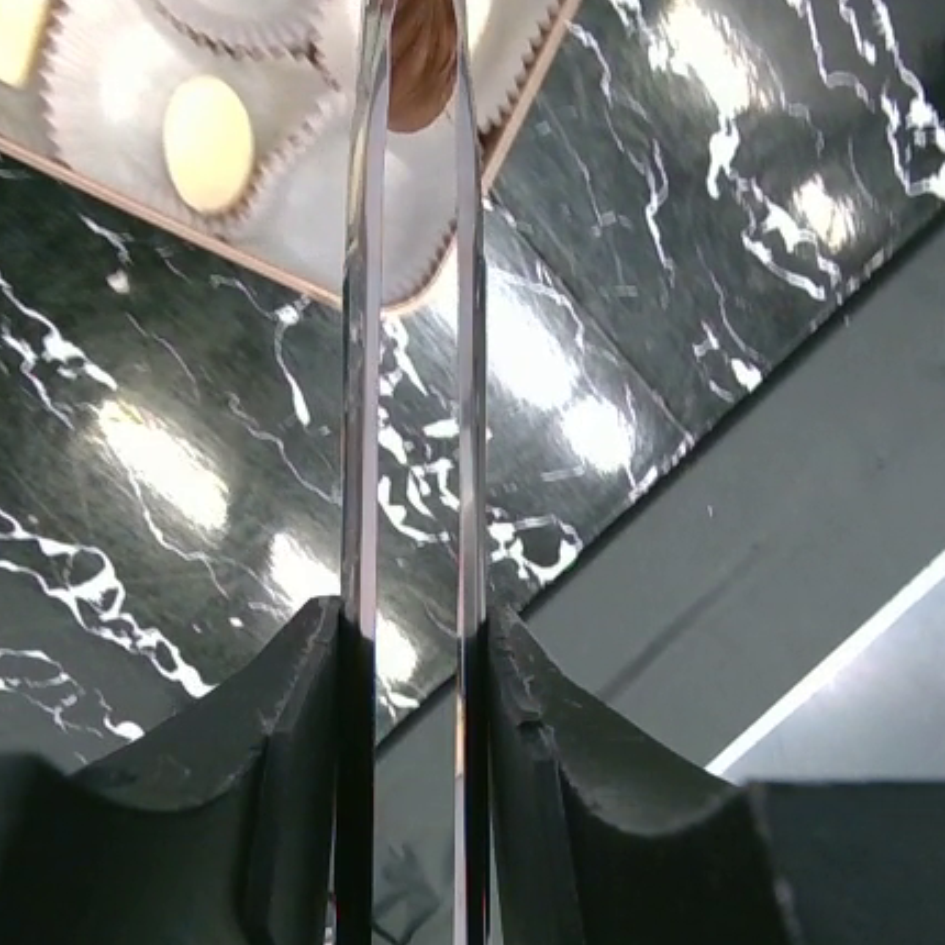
Hey, how wide's the cream-white chocolate at (207, 132)? A rough figure will do. My estimate is 1in.
What's the length of the vector from the rounded brown chocolate at (427, 29) to the cream-white chocolate at (207, 132)? A rough figure will do. That's roughly 5in.
